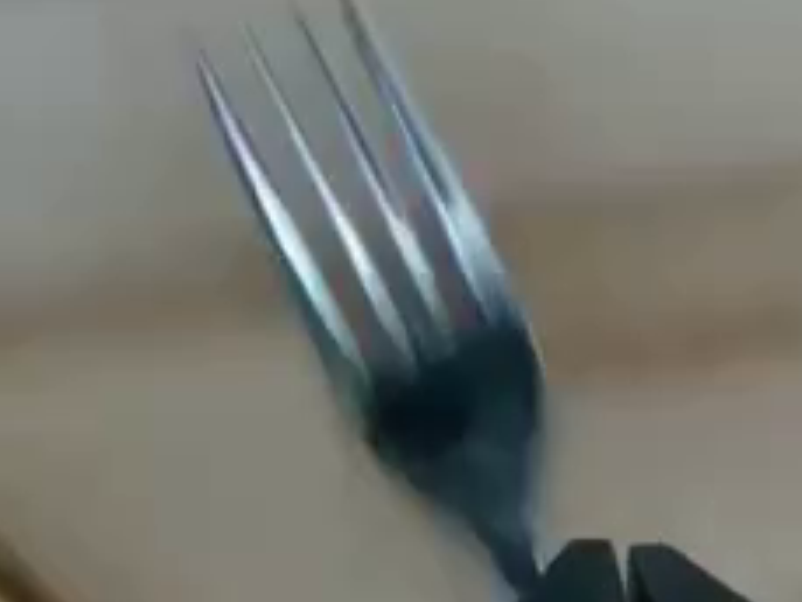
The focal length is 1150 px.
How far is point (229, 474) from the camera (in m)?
0.152
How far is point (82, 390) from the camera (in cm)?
14.9
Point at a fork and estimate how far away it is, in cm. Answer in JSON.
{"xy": [411, 309], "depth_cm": 14.9}
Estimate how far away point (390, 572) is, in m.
0.157
